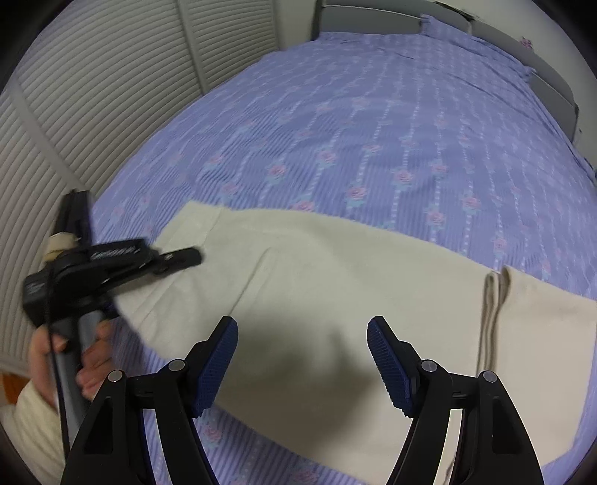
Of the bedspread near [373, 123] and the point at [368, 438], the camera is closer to the point at [368, 438].
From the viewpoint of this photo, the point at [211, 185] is 0.28 m away.
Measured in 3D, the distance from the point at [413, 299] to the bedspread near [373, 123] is 0.29 m.
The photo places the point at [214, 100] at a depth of 0.42 m.
